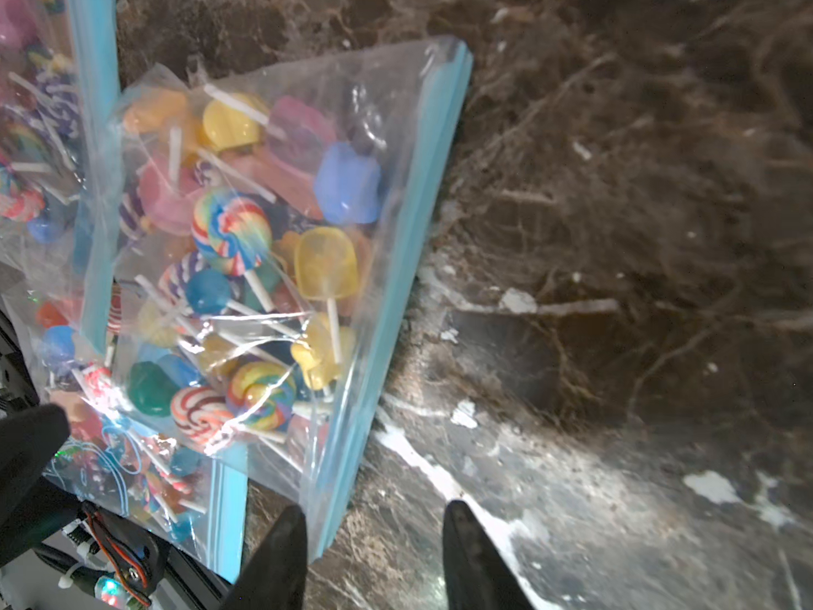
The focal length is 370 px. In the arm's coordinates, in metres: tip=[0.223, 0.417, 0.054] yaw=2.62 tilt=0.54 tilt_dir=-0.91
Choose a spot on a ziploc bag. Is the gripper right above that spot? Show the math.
Ziploc bag: pixel (282, 167)
Spot straight below the gripper: (432, 439)
Gap right in the image ~ -0.043 m
Gap up in the image ~ 0.083 m
Image right, in the arm's axes = (cos(yaw), sin(yaw)) = (cos(2.62), sin(2.62)) = (-0.867, 0.498)
Image up, in the arm's axes = (-sin(yaw), cos(yaw)) = (-0.498, -0.867)
Move = gap right * image right + gap up * image up = -0.043 * (-0.867, 0.498) + 0.083 * (-0.498, -0.867) = (-0.004, -0.093) m
New position = tip + move = (0.223, 0.417) + (-0.004, -0.093) = (0.219, 0.324) m
Length of the move = sqrt((-0.004)**2 + (-0.093)**2) = 0.093 m
Lined up (within 0.02 m)? 0.093 >= 0.02, so no
